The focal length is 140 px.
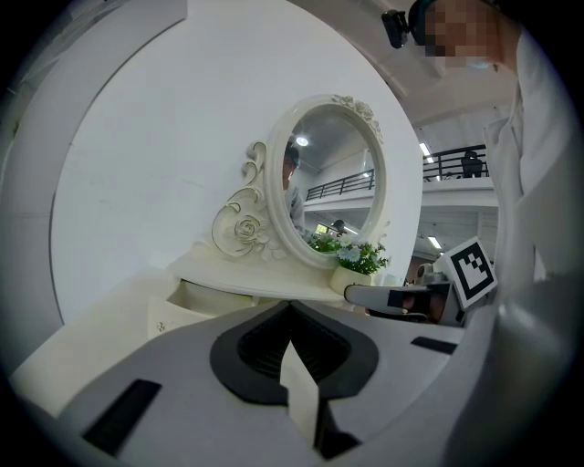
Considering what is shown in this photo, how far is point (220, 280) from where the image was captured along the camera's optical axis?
222mm

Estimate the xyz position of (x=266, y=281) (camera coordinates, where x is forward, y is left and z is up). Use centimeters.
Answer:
(30.6, 5.4, -11.0)

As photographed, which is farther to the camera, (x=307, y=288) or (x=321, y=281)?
(x=321, y=281)

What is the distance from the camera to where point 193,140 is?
284 millimetres

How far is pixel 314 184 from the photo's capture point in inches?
16.60

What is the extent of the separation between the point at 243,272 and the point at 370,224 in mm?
501

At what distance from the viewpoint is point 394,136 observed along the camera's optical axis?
1.795 ft

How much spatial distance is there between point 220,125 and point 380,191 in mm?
642

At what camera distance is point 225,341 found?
0.170 ft

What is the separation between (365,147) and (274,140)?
0.419 m

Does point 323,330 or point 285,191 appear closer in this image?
point 323,330

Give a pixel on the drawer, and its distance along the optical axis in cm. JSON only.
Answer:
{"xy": [186, 306], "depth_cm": 19.8}

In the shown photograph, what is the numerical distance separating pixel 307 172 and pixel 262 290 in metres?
0.355

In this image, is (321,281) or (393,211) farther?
(393,211)

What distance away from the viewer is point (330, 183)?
446mm

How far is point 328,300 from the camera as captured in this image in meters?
0.326

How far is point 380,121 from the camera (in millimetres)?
487

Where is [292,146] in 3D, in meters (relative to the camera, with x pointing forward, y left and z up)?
(0.375, -0.007, 0.265)
